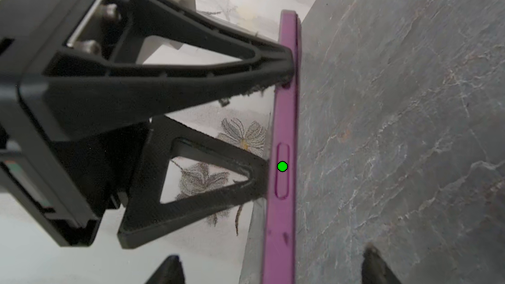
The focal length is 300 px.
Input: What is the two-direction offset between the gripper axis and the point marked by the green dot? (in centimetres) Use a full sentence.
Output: You point straight at the point marked by the green dot after moving 0.5 centimetres to the right and 3.2 centimetres up.
